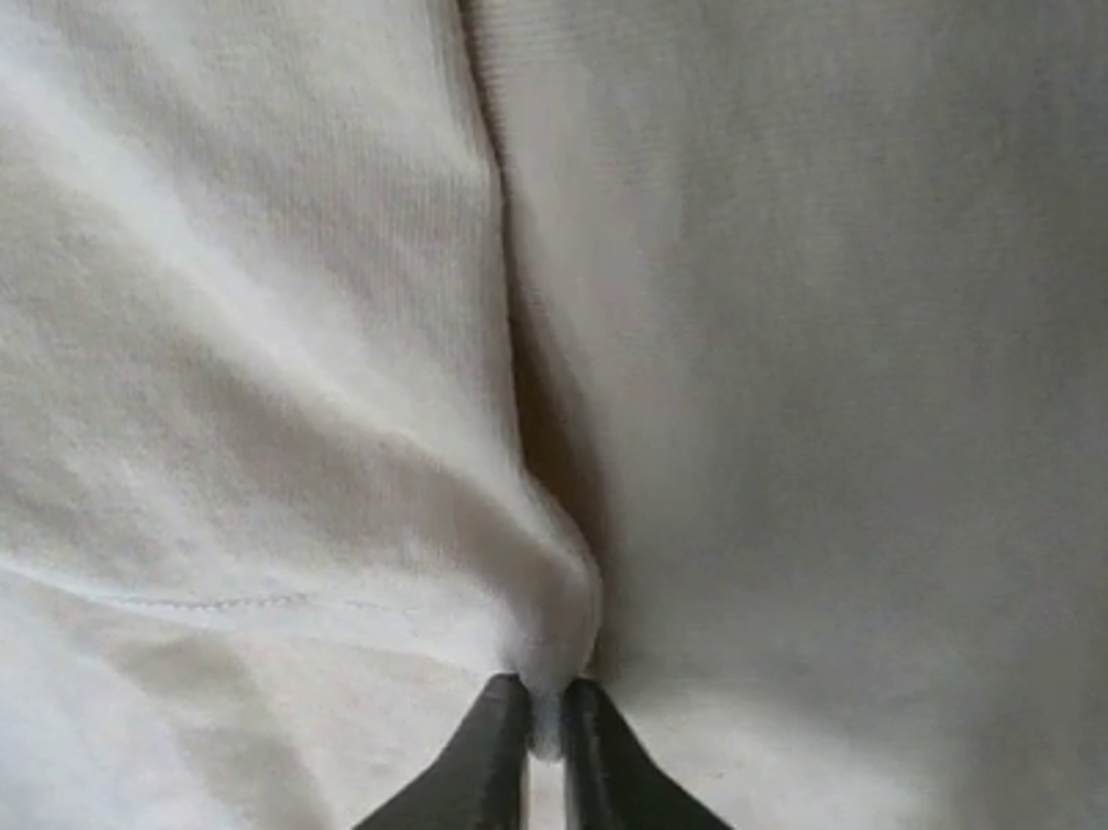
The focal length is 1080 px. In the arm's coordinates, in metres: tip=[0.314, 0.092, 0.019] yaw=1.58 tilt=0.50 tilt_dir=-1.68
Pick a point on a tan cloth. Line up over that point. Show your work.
Tan cloth: at (930, 262)
Where the gripper would land: (548, 701)
Error right in the picture ≈ 0.034 m
Error up in the picture ≈ 0.073 m
Picture right, in the arm's axes = (cos(yaw), sin(yaw)) = (cos(1.58), sin(1.58)) = (-0.009, 1.000)
Picture up, in the arm's axes = (-sin(yaw), cos(yaw)) = (-1.000, -0.009)
Move = error right × picture right + error up × picture up = 0.034 × (-0.009, 1.000) + 0.073 × (-1.000, -0.009) = (-0.073, 0.033) m
Target = tip + move = (0.314, 0.092) + (-0.073, 0.033) = (0.241, 0.125) m
Length of the move = √((-0.073)² + 0.033²) = 0.080 m
Lined up before the move (within 0.02 m)? 0.080 ≥ 0.02, so no
